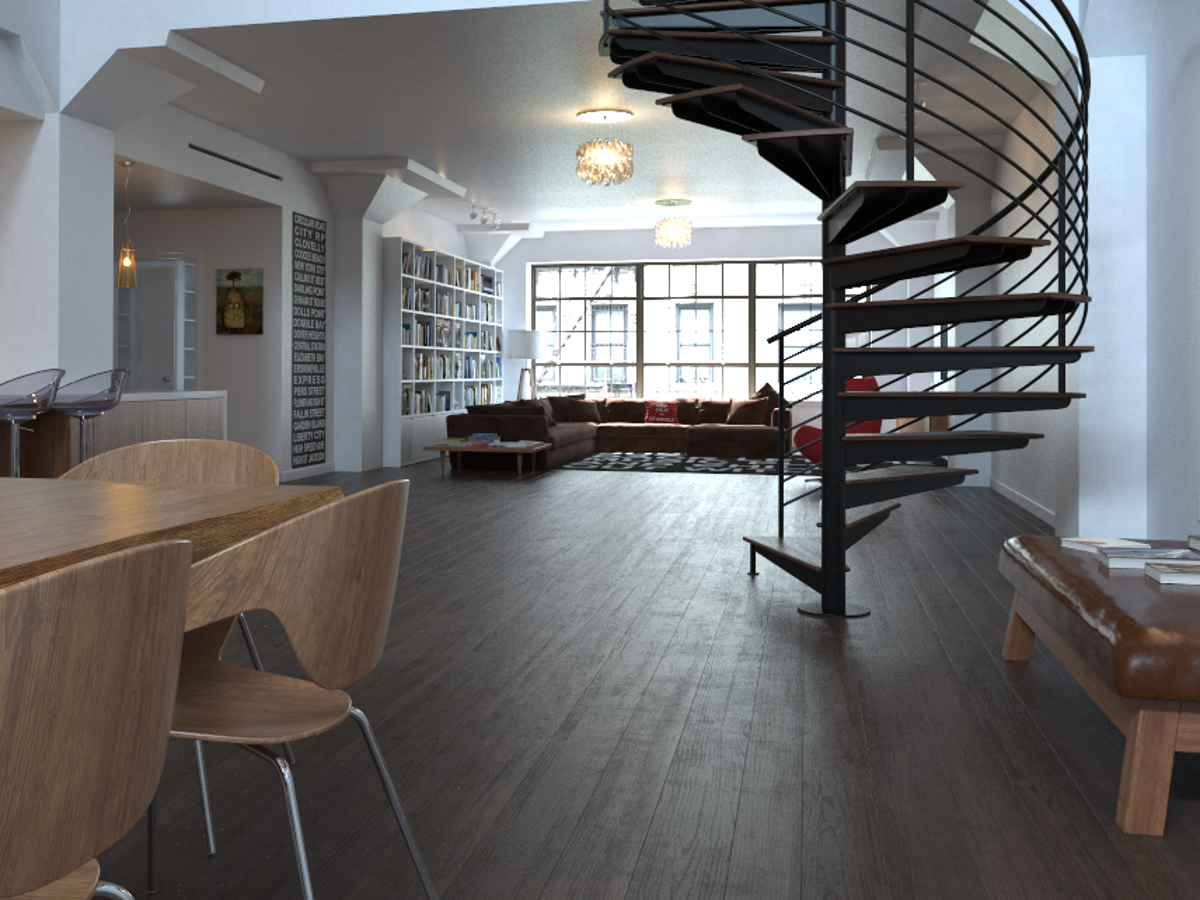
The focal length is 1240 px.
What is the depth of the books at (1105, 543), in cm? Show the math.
Edges: (1061, 544), (1150, 544)
True size: about 28.5 cm
Size in the image = 1150 - 1061 = 89 px
Distance from the camera = focal length * true size / size in the image = 1240 * 28.5 / 89 = 397.1 cm
